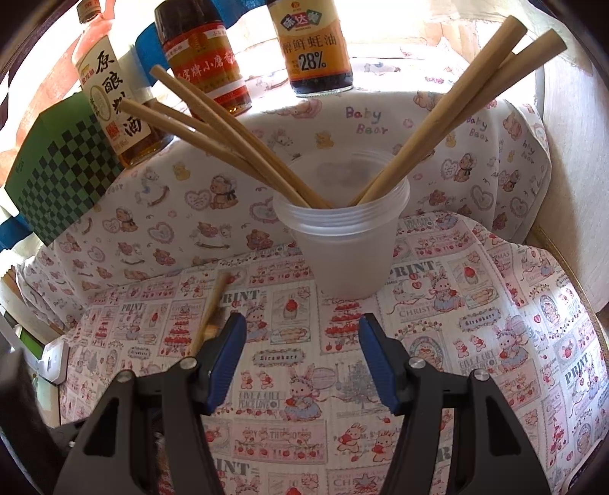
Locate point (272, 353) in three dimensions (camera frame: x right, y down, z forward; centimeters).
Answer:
(-2.5, 8.0, 18.1)

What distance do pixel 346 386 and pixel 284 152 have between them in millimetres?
194

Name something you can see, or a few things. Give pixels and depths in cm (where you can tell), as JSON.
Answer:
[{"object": "green checkered box", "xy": [65, 171]}, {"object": "translucent plastic cup", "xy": [345, 251], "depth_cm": 14.8}]

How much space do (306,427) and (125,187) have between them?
27.4cm

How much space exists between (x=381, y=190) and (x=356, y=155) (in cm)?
7.9

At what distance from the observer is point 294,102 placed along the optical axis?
0.528 ft

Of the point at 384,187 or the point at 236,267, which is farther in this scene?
the point at 236,267

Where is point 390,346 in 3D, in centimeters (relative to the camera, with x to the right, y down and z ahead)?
(3.5, 3.6, 8.5)

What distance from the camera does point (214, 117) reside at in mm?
109

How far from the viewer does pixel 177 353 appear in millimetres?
197

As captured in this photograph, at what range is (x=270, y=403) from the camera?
151 millimetres

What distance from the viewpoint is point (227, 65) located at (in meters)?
0.148

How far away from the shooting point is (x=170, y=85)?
0.300 feet

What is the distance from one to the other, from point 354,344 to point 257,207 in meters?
0.156

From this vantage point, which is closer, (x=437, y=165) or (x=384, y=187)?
(x=384, y=187)

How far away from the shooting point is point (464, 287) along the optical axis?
0.174 metres

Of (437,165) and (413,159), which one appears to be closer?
(413,159)

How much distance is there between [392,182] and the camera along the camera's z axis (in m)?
0.122
